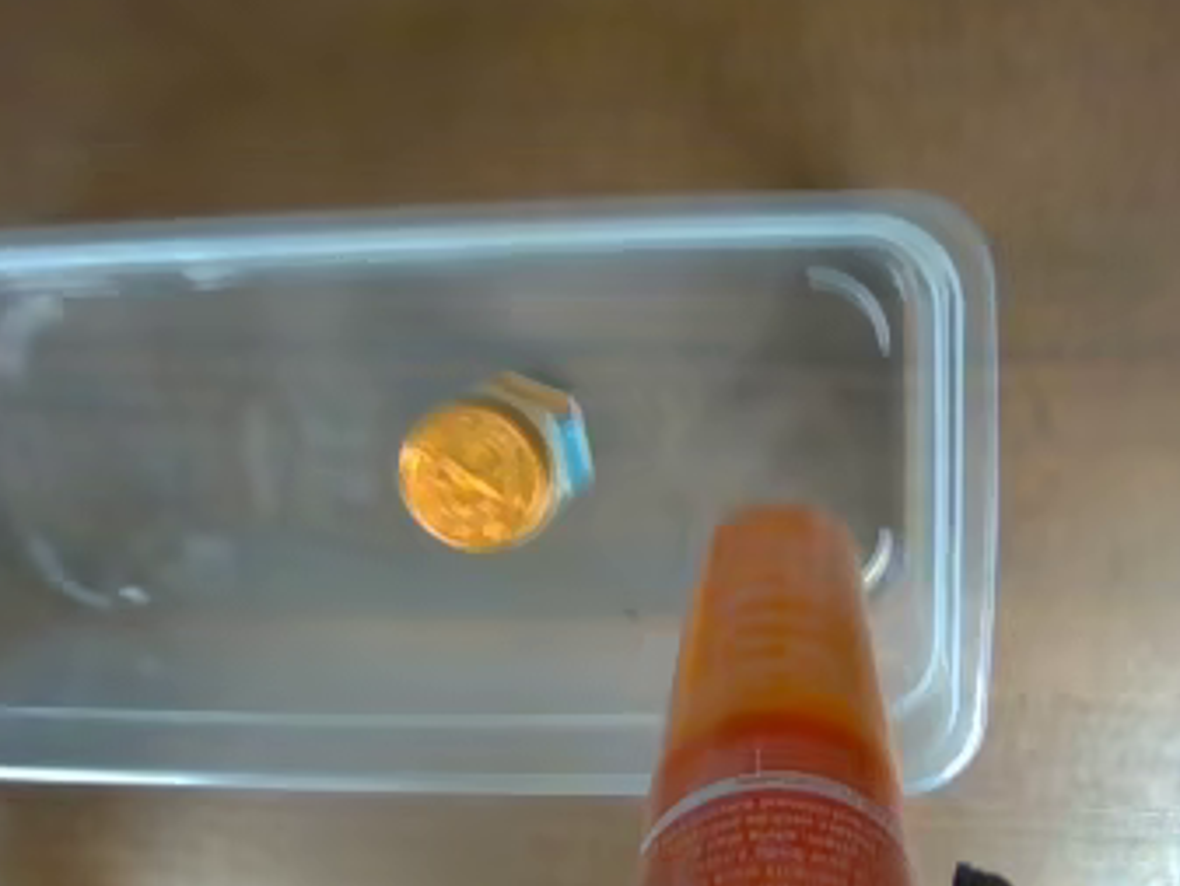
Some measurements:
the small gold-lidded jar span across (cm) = 5
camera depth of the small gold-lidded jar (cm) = 30
